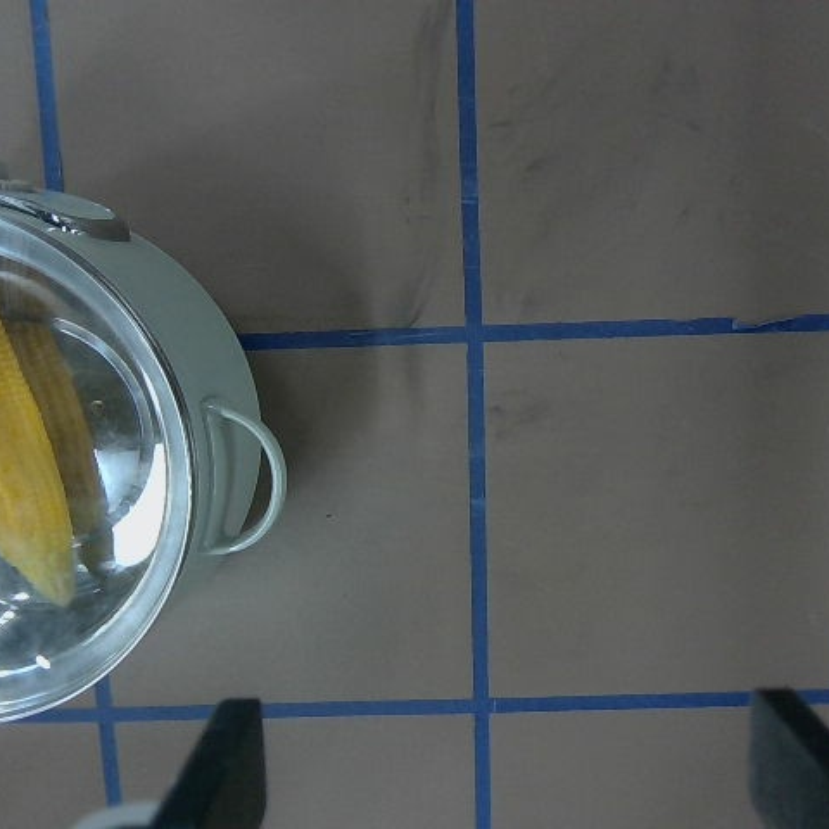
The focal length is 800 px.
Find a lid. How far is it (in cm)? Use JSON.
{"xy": [40, 453], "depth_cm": 41.1}
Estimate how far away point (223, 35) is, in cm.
45.1
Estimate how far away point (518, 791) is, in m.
0.522
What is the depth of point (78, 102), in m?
0.458
